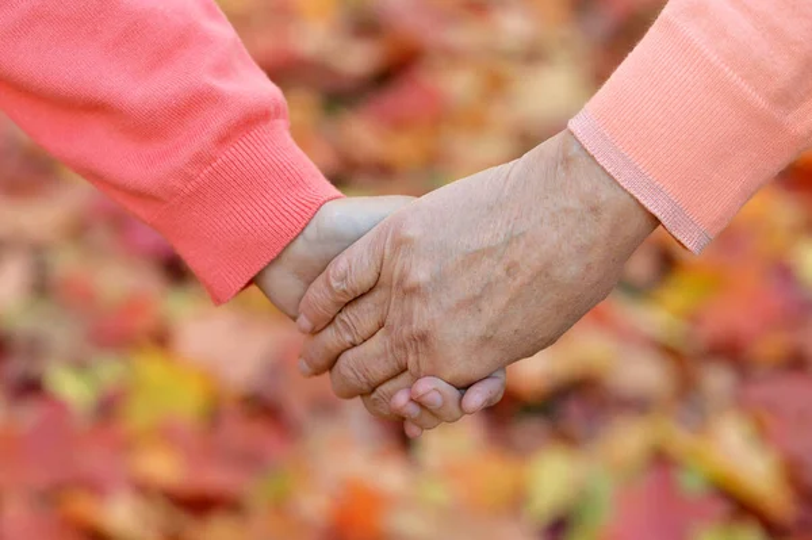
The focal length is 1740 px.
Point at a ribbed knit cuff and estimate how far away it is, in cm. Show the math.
Pixel: (685, 134)
Opposite edges: (623, 64), (745, 202)
Size in the image = √((745 − 623)² + (202 − 64)²) = 184 px
Real size ≈ 8.0 cm
Depth = focal length × real size ÷ size in the image = 1740 × 8.0 ÷ 184 = 75.7 cm
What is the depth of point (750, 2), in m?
0.740
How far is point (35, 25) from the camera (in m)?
0.794
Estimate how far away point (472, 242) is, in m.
0.802
